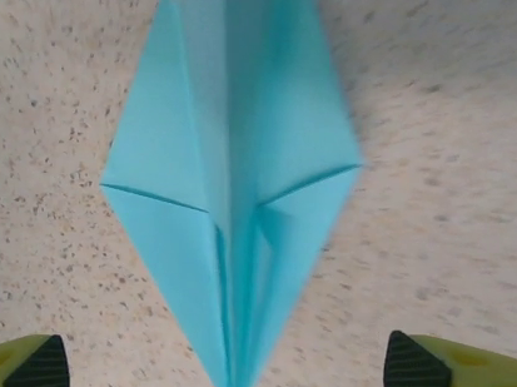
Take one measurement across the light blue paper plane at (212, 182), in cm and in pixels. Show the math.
Actual size ≈ 11.1 cm
Edges: (111, 149), (333, 223)
Apparent size = √((333 - 111)² + (223 - 149)²) = 234 px
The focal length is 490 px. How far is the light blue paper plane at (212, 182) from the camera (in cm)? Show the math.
Depth = focal length · actual size / apparent size = 490 · 11.1 / 234 = 23.2 cm
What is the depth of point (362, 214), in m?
0.23
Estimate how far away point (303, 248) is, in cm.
21.9
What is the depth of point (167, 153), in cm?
23.9
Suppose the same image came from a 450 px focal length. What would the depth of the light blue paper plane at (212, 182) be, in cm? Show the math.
Depth = focal length · actual size / apparent size = 450 · 11.1 / 234 = 21.3 cm
